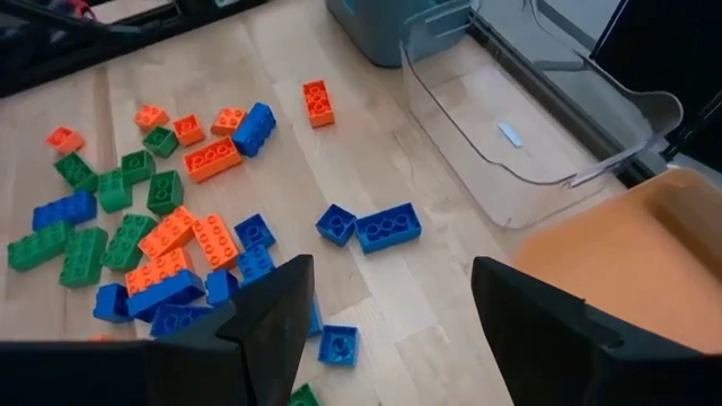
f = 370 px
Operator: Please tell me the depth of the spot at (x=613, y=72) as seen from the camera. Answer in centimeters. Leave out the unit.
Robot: 152.1
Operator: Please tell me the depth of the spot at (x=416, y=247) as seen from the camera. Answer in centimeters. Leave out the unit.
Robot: 38.7
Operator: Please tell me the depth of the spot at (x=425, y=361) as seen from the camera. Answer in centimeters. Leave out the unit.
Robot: 33.1
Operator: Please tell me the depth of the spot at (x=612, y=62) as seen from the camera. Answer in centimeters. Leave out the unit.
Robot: 150.7
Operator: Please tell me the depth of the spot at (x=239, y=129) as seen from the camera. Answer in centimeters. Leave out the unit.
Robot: 45.6
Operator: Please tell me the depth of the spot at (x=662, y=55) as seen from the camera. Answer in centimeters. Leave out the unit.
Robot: 129.0
